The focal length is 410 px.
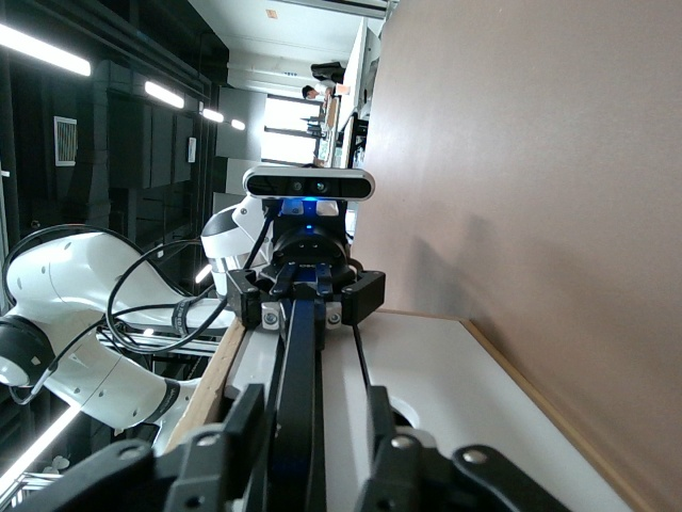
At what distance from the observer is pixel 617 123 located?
223 millimetres

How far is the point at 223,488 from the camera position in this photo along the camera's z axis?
0.093 metres

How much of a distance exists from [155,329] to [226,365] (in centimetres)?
42.3

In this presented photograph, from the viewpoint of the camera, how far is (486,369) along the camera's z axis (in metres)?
0.285

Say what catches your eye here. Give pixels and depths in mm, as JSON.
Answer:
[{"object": "bar", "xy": [299, 364], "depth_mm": 183}]

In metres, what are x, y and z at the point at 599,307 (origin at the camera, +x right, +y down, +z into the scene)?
(0.139, 0.027, 0.222)

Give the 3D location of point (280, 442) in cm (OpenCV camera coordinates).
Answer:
(-2.1, 6.1, 13.6)

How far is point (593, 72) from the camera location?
9.77 inches

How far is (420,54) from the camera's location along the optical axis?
2.389ft

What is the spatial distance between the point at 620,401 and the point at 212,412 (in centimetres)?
20.1

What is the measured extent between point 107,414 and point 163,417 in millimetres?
98

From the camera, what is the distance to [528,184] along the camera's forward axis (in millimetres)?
311

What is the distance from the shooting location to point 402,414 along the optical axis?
228 mm

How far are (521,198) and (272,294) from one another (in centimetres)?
20.3

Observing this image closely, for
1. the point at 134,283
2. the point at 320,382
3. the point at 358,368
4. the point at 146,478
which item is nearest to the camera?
the point at 146,478

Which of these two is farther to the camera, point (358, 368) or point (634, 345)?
point (358, 368)

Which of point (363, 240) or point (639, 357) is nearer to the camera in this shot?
point (639, 357)

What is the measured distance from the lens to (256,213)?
44.5cm
